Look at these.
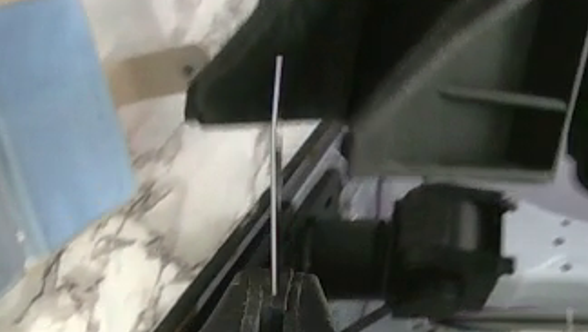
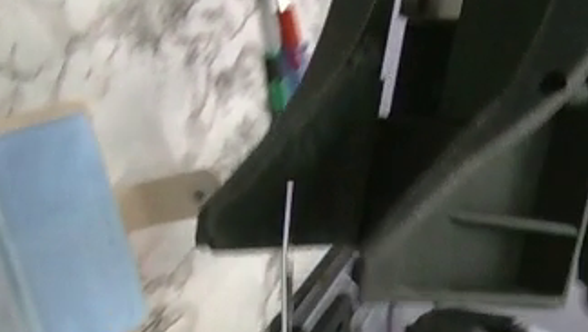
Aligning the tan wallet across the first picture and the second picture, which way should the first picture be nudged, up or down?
down
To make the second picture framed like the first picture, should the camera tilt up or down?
down
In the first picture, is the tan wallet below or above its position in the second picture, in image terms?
above
